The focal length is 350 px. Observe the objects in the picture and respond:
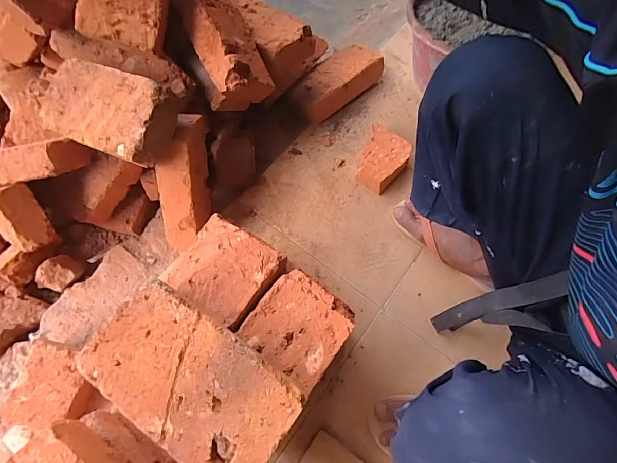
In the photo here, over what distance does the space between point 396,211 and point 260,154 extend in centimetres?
34.4

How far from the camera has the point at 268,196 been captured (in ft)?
2.161

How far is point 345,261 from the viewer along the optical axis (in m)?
0.627

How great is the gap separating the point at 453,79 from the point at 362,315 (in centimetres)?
40.3

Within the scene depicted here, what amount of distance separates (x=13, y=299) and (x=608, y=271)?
0.751 meters

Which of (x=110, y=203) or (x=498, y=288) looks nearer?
(x=498, y=288)

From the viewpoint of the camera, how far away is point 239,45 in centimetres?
52.5

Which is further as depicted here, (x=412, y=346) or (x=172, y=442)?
(x=412, y=346)

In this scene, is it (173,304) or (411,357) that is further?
(411,357)

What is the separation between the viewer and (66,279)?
593 millimetres

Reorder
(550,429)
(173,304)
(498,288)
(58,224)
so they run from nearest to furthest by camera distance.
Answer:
(550,429), (173,304), (498,288), (58,224)

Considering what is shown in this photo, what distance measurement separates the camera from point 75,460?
0.969 feet

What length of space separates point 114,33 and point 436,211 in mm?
474

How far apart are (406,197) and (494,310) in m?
0.296

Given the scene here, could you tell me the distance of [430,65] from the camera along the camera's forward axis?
66.7 centimetres

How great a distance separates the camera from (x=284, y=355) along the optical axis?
1.229ft

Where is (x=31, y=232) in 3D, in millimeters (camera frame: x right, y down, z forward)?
(-401, 1, 508)

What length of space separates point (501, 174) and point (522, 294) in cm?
16.6

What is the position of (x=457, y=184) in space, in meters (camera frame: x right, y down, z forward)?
(0.147, -0.046, 0.346)

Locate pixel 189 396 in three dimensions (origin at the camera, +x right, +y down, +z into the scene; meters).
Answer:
(-0.105, 0.146, 0.311)

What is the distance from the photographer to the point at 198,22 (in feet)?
1.615

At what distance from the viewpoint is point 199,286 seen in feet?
1.301

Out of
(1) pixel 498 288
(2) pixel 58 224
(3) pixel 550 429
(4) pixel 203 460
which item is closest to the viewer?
(3) pixel 550 429
